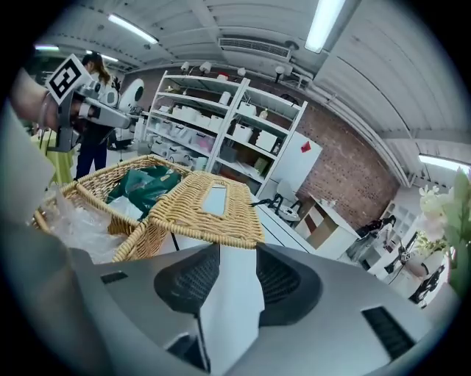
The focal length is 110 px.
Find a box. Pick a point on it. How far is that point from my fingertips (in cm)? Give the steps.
Where the fingertips would meet: pixel (231, 240), depth: about 10.7 cm
Box: pixel (266, 140), depth: about 157.6 cm
Ahead = object depth - fingertip depth = 157.6 - 10.7 = 146.9 cm
Right of the fingertips: about 43.1 cm
Down from the fingertips: about -78.4 cm
Distance = sqrt(ahead^2 + right^2 + down^2) = sqrt(146.9^2 + 43.1^2 + (-78.4)^2) = 172.0 cm
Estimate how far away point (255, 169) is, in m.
1.949
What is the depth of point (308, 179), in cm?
215.0
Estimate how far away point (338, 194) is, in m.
2.070
